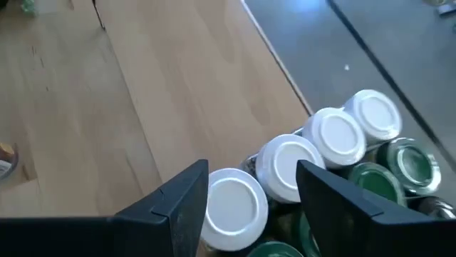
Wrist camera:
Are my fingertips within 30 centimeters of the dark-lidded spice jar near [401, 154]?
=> Yes
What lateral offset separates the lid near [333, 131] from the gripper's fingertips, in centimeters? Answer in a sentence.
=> The arm's lateral step to align the jaws with the lid near [333, 131] is 6.1 centimeters to the right.
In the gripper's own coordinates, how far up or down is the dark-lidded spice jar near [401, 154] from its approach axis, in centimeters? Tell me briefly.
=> It's 2.2 centimeters down.
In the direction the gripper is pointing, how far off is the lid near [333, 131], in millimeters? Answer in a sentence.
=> The lid near [333, 131] lies ahead of the gripper tips, along the gripper axis, by 58 millimeters.
